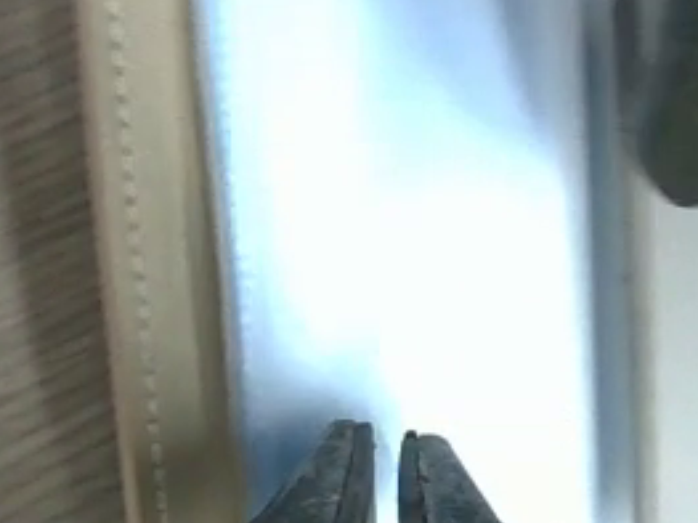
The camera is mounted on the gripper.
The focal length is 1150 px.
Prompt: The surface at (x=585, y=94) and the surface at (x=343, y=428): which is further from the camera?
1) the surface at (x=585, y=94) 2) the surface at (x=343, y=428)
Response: 1

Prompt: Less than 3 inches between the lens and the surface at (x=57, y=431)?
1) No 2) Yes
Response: 1

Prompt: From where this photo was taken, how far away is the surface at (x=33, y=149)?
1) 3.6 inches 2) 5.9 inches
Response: 2

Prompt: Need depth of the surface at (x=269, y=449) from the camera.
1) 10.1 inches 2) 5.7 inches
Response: 2

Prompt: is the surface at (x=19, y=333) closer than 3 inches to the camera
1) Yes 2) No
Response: 2

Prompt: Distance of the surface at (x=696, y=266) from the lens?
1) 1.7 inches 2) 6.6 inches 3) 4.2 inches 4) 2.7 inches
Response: 2

